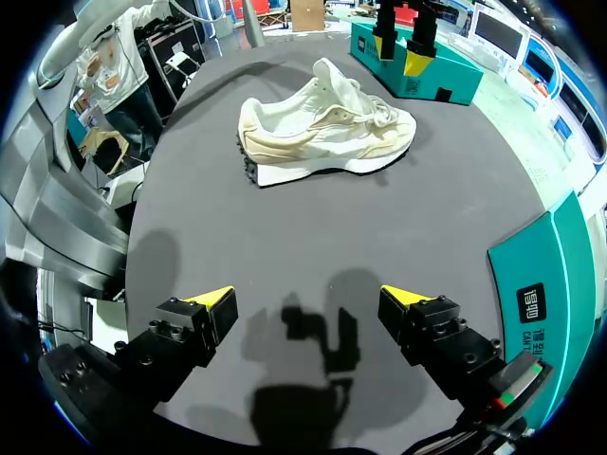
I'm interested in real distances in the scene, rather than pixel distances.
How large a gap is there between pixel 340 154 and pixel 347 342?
23.8cm

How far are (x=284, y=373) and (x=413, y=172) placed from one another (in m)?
0.347

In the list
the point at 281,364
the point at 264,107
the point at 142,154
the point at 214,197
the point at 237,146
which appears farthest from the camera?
the point at 142,154

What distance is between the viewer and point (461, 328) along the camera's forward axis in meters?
0.053

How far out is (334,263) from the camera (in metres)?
0.242

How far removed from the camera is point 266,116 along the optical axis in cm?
25.2

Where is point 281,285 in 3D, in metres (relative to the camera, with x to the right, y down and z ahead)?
(-0.032, 0.083, 0.234)

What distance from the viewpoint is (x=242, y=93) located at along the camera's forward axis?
0.441m

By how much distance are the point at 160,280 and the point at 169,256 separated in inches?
1.63

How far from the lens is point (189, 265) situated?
24.9cm

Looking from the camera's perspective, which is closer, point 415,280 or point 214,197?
point 415,280

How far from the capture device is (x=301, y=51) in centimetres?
58.0

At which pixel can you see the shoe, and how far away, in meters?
[322,128], 0.222 meters

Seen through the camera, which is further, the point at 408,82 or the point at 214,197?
the point at 408,82

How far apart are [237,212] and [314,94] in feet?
0.676

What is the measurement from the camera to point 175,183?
12.52 inches

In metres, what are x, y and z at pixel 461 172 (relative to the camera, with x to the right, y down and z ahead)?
(0.290, -0.085, 0.292)

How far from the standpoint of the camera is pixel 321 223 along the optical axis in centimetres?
26.7
